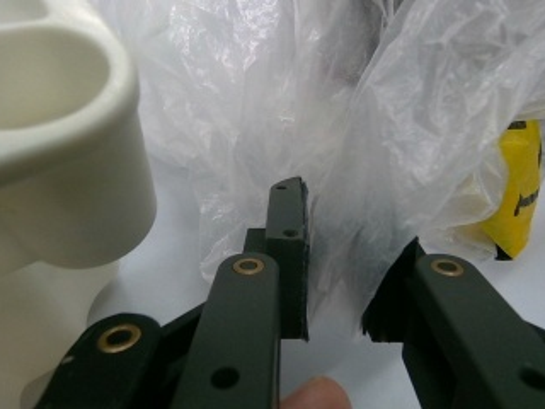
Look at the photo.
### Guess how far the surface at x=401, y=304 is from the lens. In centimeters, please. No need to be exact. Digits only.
8

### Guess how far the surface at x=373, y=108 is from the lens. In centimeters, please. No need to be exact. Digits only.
7

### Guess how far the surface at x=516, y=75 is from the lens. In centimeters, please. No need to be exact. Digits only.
7

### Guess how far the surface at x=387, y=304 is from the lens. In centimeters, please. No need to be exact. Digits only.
8

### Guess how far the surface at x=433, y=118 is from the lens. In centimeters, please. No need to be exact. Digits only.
7

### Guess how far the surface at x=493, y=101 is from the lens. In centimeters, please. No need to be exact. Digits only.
7

